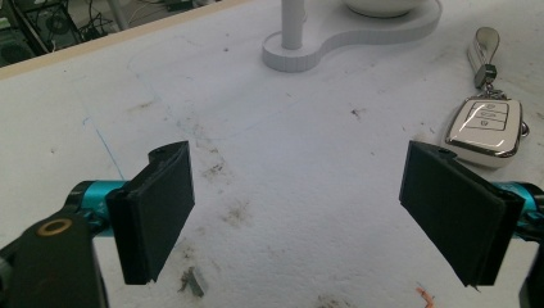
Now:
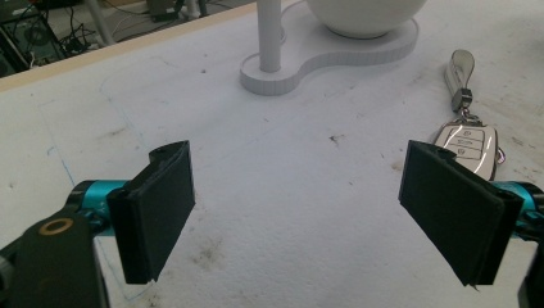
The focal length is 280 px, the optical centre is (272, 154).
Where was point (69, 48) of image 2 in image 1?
[88, 37]
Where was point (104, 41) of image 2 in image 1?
[121, 29]
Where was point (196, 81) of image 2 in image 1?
[220, 59]
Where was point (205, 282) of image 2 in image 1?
[235, 238]
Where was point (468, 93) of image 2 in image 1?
[493, 68]
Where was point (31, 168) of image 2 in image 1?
[69, 136]
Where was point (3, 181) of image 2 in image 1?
[45, 147]
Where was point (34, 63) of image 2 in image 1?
[55, 50]
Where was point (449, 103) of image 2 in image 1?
[472, 80]
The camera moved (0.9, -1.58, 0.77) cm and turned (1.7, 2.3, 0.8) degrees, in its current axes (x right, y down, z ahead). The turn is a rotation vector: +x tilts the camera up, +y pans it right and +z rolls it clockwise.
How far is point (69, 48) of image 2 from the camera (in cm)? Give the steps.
Match in image 1: (88, 37)
Lens distortion: small
With the camera's turn undone = (88, 37) rotated by (-1.7, -2.3, -0.8) degrees = (72, 46)
Disparity in x = 72 - 69 = 3 px, too small to triangulate
Depth by eye ~ 155.1 cm
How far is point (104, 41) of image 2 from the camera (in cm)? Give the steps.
Match in image 1: (121, 29)
Lens distortion: small
With the camera's turn undone = (121, 29) rotated by (-1.7, -2.3, -0.8) degrees = (107, 38)
Disparity in x = 107 - 104 = 3 px, too small to triangulate
Depth by eye ~ 152.6 cm
